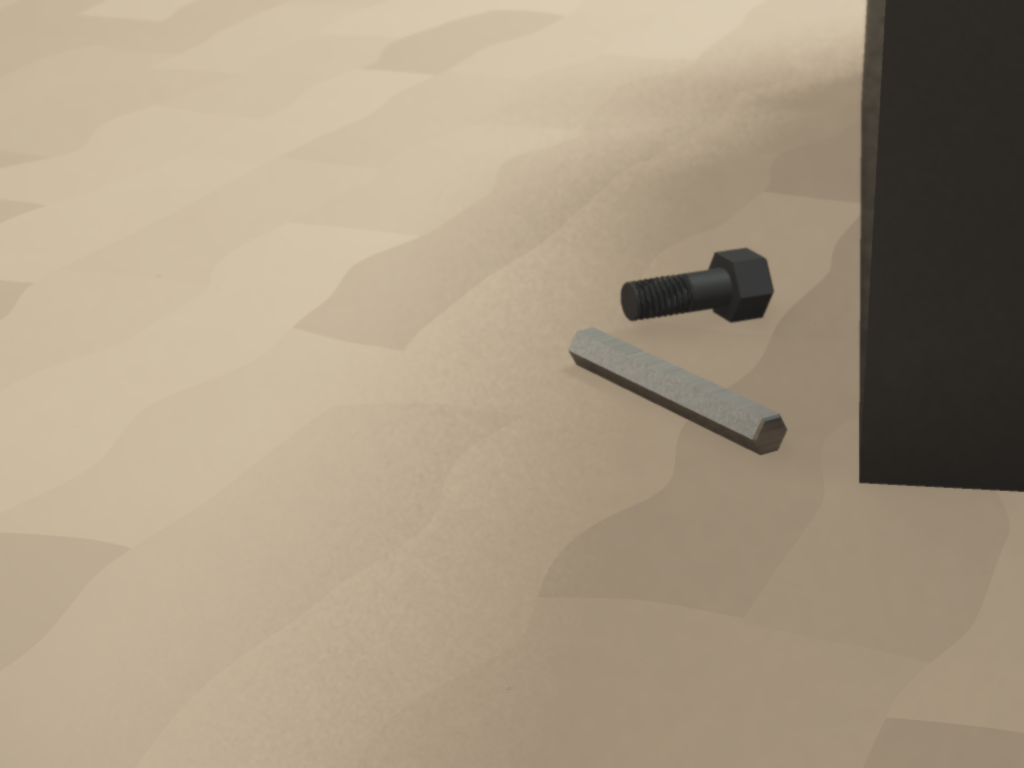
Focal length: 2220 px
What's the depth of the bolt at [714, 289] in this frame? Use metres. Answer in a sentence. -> It's about 0.430 meters away.
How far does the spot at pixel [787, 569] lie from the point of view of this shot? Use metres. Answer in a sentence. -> I'd say 0.331 meters.
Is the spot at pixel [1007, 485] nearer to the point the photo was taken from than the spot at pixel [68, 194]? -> yes
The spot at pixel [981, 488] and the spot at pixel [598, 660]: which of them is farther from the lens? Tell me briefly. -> The spot at pixel [981, 488].
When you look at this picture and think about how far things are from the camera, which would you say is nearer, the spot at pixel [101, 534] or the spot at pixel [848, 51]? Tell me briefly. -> Should be the spot at pixel [101, 534].
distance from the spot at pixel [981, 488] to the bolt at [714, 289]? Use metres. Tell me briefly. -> About 0.089 meters.
